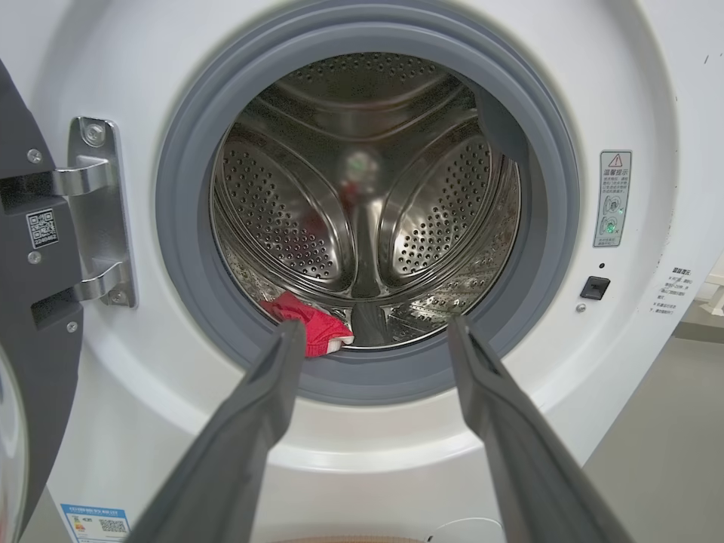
- camera to the grey gasket at (348, 378) distance pls
Report lengths in mm. Roughly is fine.
= 375
- What's the z-distance of point (299, 447) from the camera? Report lengths in mm. Roughly is fine.
= 390
- Quick one: depth of point (8, 35)? Report lengths in mm. Roughly is fine.
= 202
